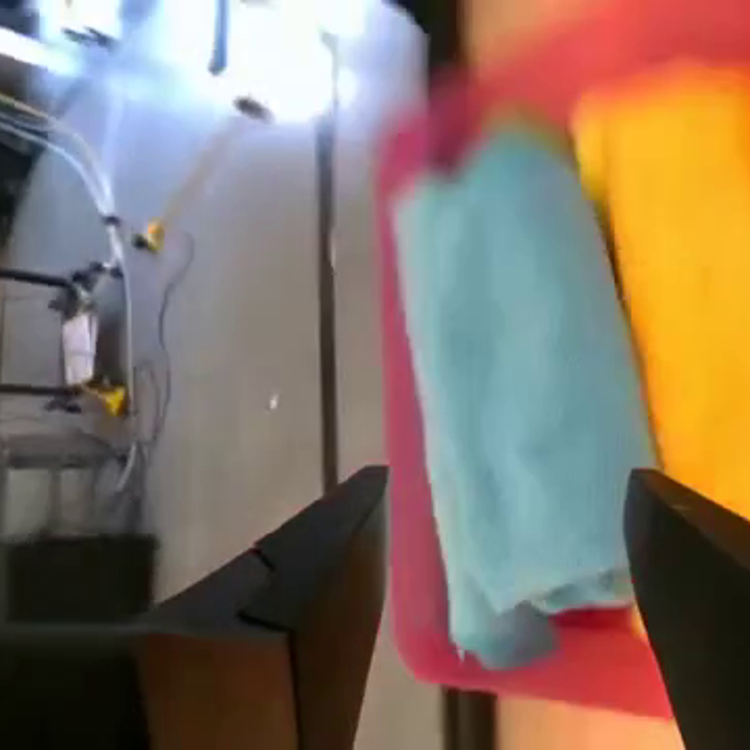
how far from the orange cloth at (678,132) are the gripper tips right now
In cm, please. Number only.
16.1
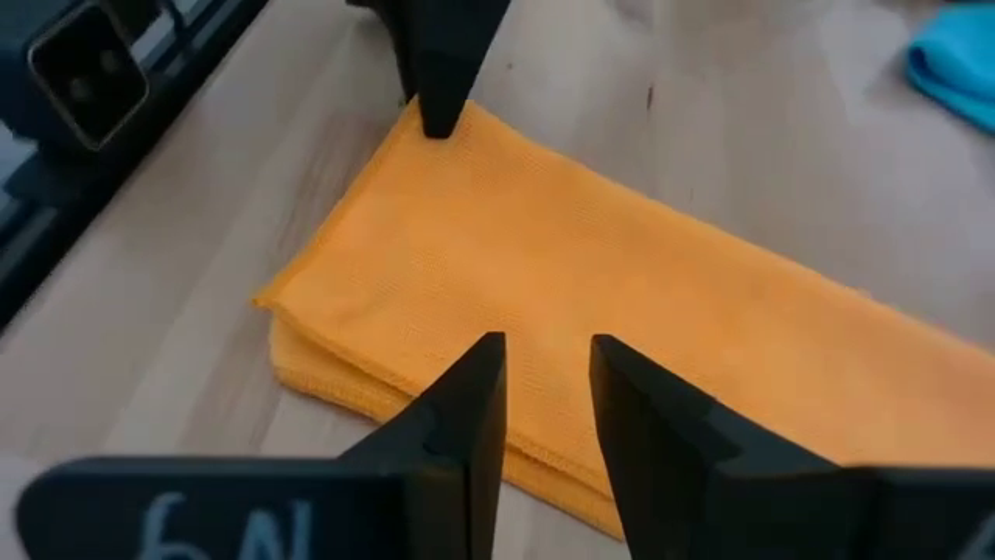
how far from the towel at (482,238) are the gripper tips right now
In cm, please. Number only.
12.2
